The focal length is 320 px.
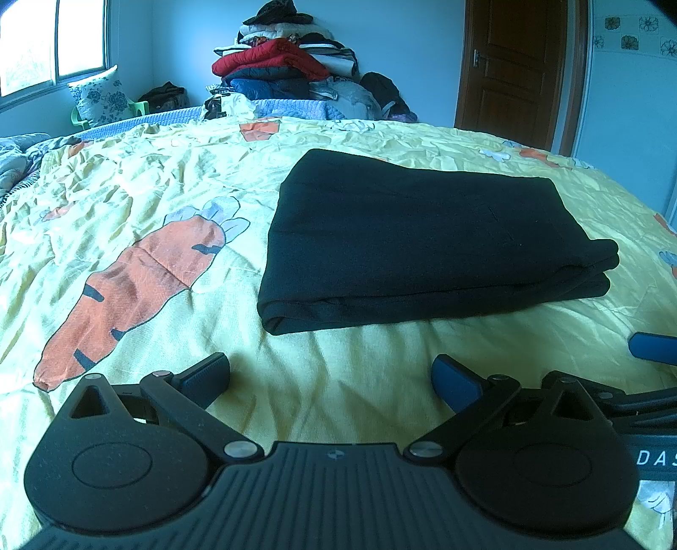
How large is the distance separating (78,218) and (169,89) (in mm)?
2668

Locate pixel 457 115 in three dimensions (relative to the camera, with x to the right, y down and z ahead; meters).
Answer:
(0.944, -1.323, 2.070)

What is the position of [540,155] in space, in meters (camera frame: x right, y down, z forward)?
(0.450, -0.288, 0.545)

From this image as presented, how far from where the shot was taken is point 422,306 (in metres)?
0.167

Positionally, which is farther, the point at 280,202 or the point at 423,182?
the point at 423,182

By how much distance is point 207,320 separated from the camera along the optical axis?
17.2 centimetres

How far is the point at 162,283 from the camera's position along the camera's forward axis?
0.195 metres

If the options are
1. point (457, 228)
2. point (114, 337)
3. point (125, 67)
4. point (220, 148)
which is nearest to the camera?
point (114, 337)

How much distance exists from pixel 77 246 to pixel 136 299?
0.432 feet

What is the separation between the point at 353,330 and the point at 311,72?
6.348ft

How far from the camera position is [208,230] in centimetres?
24.8

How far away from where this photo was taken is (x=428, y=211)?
8.78 inches

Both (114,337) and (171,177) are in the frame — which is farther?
(171,177)

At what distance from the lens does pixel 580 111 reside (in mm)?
989

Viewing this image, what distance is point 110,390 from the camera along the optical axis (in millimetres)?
73

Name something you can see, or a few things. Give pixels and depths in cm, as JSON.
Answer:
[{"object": "floral pillow", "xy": [102, 100], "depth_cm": 138.5}, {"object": "yellow carrot-print bedspread", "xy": [127, 212], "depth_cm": 27.8}, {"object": "brown door", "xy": [512, 72], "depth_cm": 172.0}]

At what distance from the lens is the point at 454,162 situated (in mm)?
415

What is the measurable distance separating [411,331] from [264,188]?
8.85 inches
